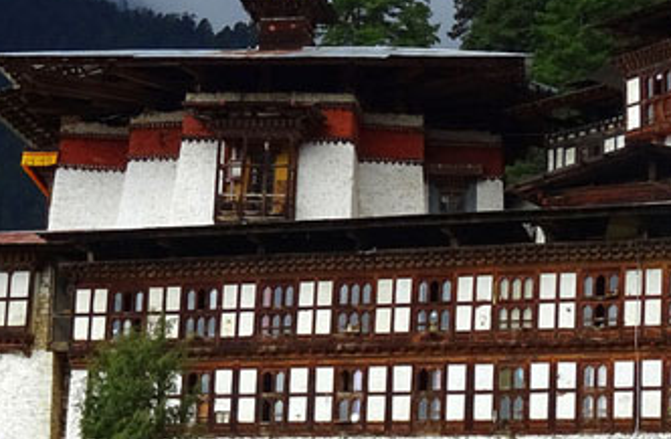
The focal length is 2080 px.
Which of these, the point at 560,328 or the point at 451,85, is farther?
the point at 451,85

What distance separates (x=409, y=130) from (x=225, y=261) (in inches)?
491

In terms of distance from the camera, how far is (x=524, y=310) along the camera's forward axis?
59533mm

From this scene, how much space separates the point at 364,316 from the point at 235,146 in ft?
41.4

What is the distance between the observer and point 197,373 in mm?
63105

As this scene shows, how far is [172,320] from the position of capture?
64.2 metres

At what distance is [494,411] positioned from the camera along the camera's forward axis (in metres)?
58.7

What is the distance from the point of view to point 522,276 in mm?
59799

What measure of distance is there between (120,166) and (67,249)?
9672mm

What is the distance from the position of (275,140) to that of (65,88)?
8030 millimetres

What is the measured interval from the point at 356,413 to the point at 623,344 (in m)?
8.25

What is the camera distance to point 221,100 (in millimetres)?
72562

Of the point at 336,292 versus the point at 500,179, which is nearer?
the point at 336,292

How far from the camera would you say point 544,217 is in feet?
194

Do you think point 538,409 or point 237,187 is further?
point 237,187

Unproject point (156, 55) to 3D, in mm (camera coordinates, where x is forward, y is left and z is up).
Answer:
(72240, 6163, 5634)

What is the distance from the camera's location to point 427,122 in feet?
250

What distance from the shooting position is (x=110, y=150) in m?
76.7

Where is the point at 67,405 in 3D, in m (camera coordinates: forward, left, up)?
(65.42, 8.42, -5.85)

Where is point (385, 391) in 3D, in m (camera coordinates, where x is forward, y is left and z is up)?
(60.53, -1.44, -5.01)

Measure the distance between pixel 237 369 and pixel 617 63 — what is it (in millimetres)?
19203
